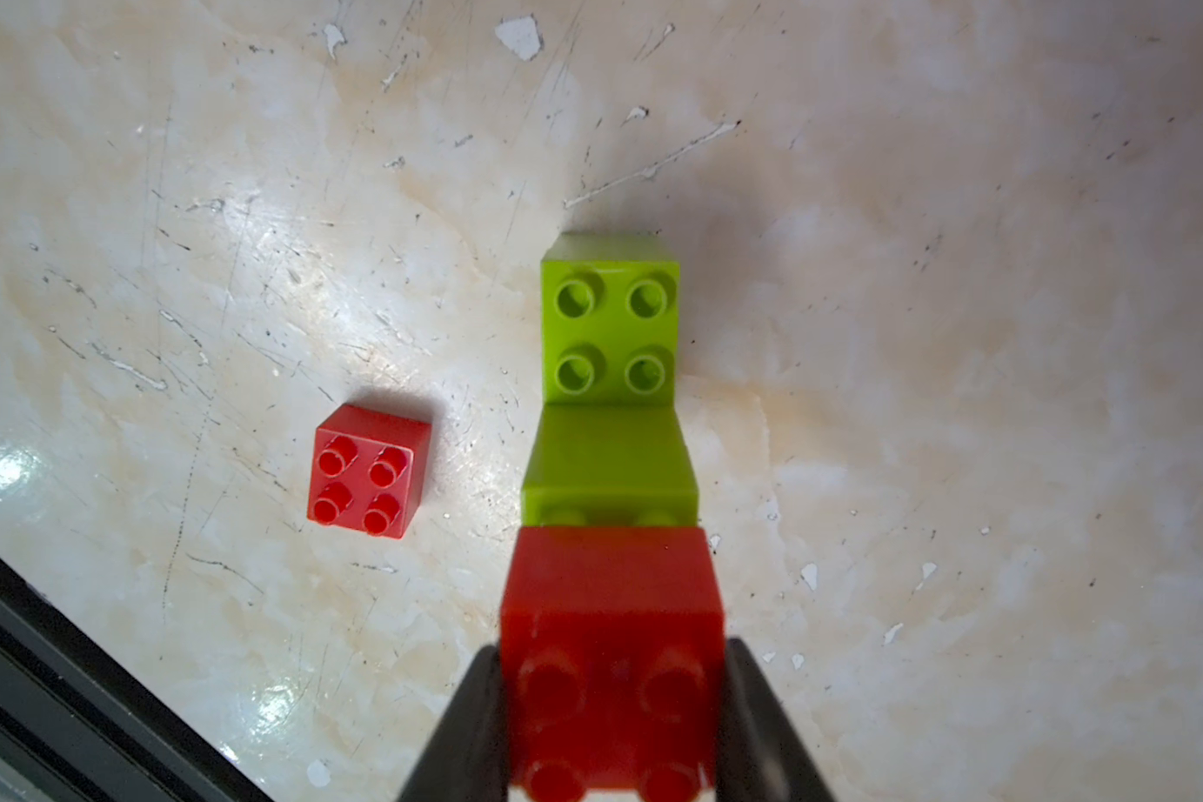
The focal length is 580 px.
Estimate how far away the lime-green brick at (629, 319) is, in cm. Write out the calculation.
Actual size: about 3.1 cm
Edges: (542, 319), (677, 320)
Size in the image = sqrt((677 - 542)^2 + (320 - 319)^2) = 135 px
Depth = focal length * actual size / size in the image = 580 * 3.1 / 135 = 13.3 cm
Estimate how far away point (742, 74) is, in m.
0.17
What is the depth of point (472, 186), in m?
0.18
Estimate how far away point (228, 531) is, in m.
0.21
